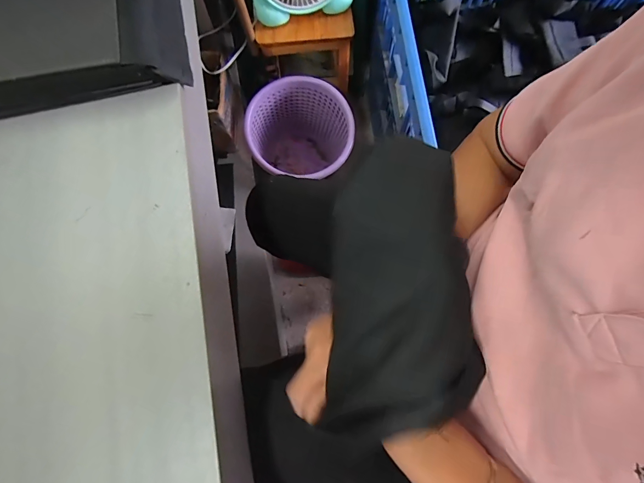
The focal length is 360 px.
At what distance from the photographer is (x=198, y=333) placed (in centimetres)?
35.5

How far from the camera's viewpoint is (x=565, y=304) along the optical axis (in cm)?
23.1

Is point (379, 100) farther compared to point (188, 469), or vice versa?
point (379, 100)

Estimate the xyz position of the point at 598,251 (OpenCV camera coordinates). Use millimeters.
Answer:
(161, 6, 209)

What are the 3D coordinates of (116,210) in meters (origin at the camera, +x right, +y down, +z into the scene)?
(-0.225, -0.034, 0.394)

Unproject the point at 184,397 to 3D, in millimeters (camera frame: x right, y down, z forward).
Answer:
(-130, 147, 339)

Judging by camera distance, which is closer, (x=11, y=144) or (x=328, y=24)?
(x=11, y=144)

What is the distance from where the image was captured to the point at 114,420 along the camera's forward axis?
0.339m

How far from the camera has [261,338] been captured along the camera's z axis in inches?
32.75

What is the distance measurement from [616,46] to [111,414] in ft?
1.622

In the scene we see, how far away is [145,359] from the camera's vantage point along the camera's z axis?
35.0 centimetres

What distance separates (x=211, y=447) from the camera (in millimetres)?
330

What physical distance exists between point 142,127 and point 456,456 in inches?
18.04

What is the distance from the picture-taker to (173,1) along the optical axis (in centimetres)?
45.6

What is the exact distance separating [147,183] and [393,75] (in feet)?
2.377

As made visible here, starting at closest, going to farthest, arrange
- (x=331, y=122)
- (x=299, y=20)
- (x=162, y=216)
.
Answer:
(x=162, y=216)
(x=299, y=20)
(x=331, y=122)

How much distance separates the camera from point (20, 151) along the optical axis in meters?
0.422

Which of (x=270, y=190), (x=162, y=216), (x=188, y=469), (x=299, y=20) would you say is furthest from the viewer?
(x=299, y=20)

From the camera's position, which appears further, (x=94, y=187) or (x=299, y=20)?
(x=299, y=20)

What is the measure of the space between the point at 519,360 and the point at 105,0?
0.577m

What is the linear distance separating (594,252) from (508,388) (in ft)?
0.398

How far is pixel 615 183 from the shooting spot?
0.656 ft

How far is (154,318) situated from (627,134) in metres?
0.393
